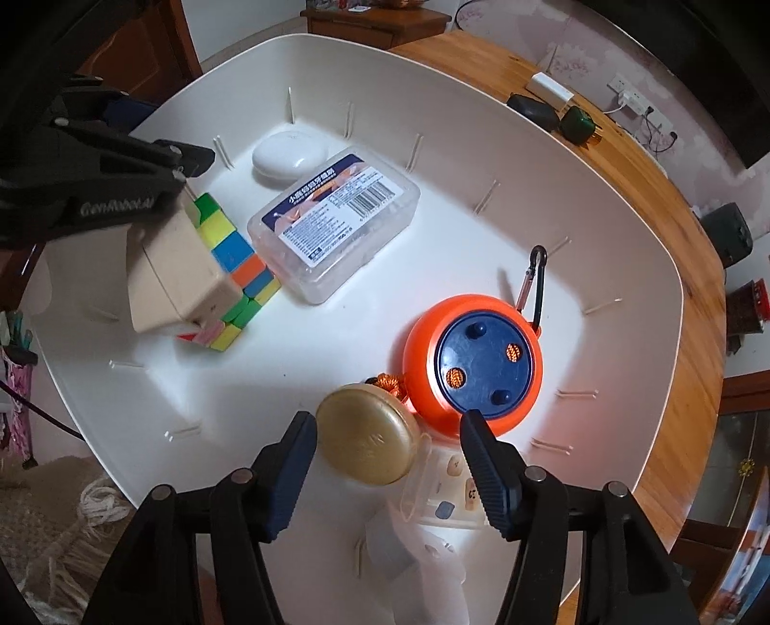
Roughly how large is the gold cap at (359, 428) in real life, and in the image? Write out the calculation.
True size ≈ 4.6 cm
Edge pixels: (317, 408), (414, 456)
Size in pixels = √((414 − 317)² + (456 − 408)²) = 108 px
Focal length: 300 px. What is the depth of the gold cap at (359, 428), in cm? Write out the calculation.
Distance = focal length × true size / size in pixels = 300 × 4.6 / 108 = 12.8 cm
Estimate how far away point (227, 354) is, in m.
0.16
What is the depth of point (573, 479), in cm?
12.0
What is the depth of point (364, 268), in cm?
17.9
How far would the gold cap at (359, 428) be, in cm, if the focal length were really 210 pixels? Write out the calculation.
Distance = focal length × true size / size in pixels = 210 × 4.6 / 108 = 8.9 cm
